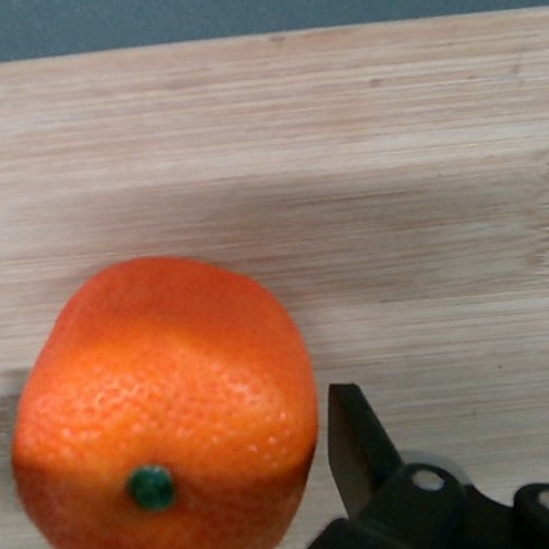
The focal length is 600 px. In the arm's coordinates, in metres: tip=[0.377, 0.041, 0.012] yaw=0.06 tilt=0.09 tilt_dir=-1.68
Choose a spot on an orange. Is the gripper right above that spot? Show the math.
Orange: at (167, 410)
Where the gripper would land: (158, 416)
Offset right in the picture ≈ 0.006 m
Offset up in the picture ≈ 0.033 m
Picture right, in the arm's axes = (cos(yaw), sin(yaw)) = (cos(0.06), sin(0.06)) = (0.998, 0.060)
Picture up, in the arm's axes = (-sin(yaw), cos(yaw)) = (-0.060, 0.998)
Move = offset right × picture right + offset up × picture up = 0.006 × (0.998, 0.060) + 0.033 × (-0.060, 0.998) = (0.004, 0.033) m
Target = tip + move = (0.377, 0.041) + (0.004, 0.033) = (0.381, 0.074) m
Distance to move = √(0.004² + 0.033²) = 0.033 m
Lined up (within 0.02 m)? 0.033 ≥ 0.02, so no
